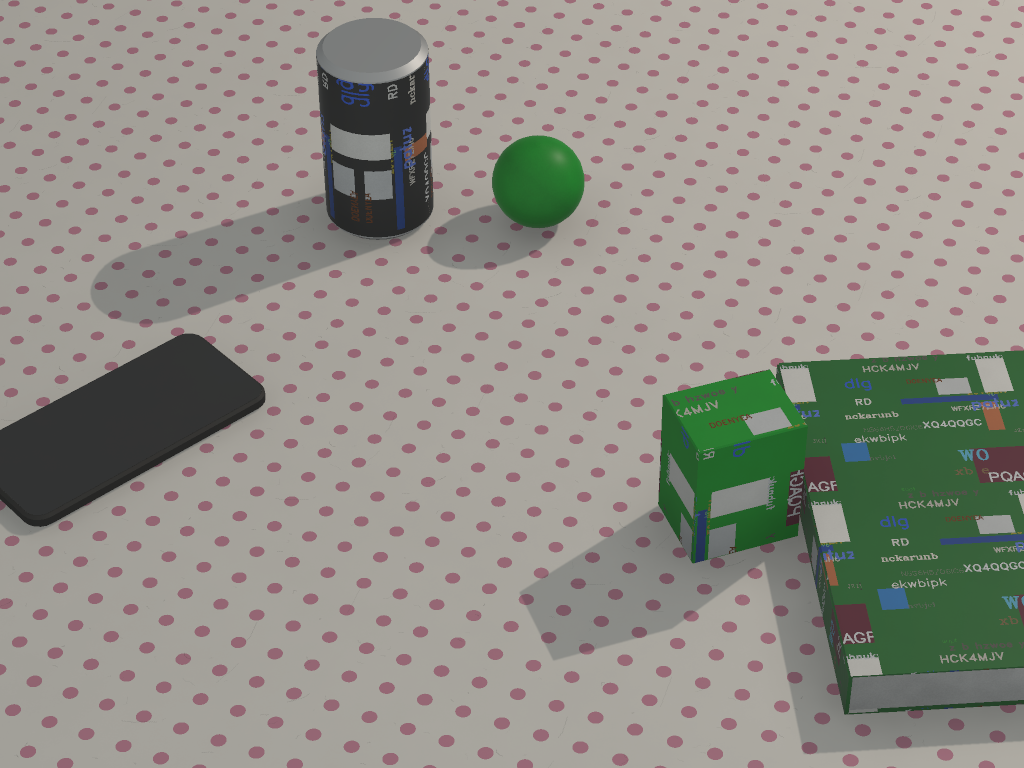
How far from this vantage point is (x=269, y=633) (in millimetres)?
1317

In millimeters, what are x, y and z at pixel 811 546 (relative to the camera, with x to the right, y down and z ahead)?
(157, 85, 1347)

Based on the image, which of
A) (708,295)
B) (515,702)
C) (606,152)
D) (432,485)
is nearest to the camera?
(515,702)

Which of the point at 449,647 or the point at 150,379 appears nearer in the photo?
the point at 449,647

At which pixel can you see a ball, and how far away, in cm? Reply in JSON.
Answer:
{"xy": [538, 181], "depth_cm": 153.2}

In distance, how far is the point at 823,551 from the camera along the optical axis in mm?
1320

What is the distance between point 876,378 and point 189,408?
38.3cm

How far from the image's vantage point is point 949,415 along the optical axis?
55.04 inches

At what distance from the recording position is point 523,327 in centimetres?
150.1

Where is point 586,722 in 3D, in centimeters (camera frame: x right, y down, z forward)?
(3.7, 16.7, 127.0)

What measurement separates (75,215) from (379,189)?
19.7 cm

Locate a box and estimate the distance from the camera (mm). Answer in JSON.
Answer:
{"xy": [731, 465], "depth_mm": 1314}

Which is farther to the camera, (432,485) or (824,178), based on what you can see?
(824,178)

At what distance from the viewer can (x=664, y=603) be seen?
1331 mm

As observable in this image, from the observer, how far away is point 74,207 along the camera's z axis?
5.220 feet

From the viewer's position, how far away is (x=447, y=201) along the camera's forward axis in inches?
62.72

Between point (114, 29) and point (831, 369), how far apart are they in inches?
23.38

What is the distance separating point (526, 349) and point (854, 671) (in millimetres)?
322

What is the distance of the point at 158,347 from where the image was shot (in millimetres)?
1476
